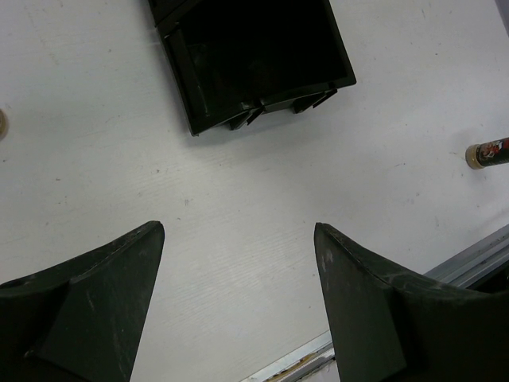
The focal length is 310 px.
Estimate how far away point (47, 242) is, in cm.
29.2
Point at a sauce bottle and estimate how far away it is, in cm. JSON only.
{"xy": [489, 153], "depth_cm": 45.8}
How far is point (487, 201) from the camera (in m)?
0.49
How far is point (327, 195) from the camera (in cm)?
39.8
